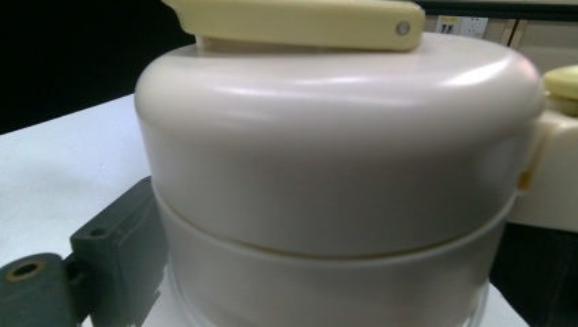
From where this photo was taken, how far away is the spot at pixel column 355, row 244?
0.051 m
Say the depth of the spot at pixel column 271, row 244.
0.052 m
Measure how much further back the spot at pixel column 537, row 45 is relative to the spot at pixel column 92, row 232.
1.005 m
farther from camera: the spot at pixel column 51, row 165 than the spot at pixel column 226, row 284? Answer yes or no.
yes
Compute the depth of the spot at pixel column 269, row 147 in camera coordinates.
0.046 m
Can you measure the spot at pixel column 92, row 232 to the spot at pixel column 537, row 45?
1.448 m
